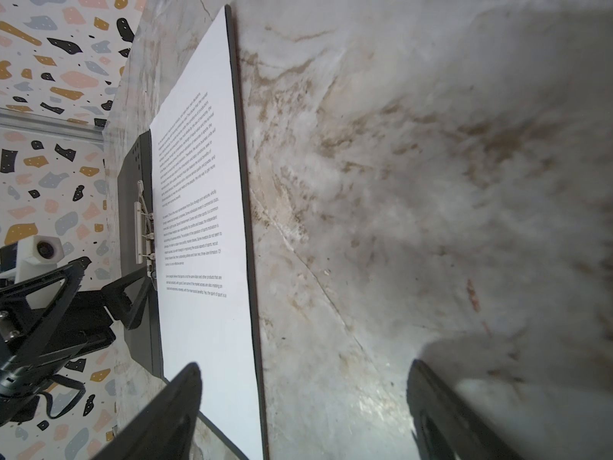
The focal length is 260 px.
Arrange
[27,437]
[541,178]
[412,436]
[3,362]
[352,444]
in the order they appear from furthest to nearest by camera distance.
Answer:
[27,437] > [3,362] > [352,444] > [412,436] > [541,178]

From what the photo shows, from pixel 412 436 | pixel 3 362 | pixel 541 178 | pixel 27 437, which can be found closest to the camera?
pixel 541 178

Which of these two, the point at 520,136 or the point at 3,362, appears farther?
the point at 3,362

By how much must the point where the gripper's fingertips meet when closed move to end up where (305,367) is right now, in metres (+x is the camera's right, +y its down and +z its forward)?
(0.001, 0.019, 0.044)

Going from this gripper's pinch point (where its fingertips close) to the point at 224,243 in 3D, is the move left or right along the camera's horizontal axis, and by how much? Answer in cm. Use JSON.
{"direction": "left", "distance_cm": 6.1}

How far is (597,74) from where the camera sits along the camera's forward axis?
0.06m

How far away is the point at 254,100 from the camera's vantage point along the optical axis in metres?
0.17

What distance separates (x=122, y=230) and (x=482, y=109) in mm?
572

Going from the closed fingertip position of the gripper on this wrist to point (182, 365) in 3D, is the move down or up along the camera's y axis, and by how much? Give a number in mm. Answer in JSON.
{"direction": "down", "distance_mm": 84}

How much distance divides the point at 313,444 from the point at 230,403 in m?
0.09

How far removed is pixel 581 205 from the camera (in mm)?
65

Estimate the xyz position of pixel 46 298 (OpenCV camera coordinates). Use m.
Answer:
(-0.245, 0.060, 0.242)

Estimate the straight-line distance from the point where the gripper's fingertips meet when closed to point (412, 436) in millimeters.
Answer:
47

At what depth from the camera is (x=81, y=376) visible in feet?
2.09

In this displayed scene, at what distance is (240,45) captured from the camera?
178mm

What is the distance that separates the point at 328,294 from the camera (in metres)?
0.12

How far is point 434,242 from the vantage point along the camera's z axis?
0.295 feet

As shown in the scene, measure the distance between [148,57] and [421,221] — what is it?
1.386ft

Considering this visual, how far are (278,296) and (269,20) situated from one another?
0.511 feet

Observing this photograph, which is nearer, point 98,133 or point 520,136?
point 520,136

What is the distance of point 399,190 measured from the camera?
0.323 ft

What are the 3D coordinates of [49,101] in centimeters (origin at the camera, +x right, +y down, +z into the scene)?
(-58.1, -27.1, 57.7)

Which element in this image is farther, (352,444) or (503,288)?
(352,444)

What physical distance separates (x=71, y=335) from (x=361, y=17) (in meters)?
0.37

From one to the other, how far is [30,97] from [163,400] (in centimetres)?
80.2

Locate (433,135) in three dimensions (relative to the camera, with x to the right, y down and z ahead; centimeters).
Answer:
(4.4, -3.1, 8.9)

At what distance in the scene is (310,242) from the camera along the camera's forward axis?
0.13 m
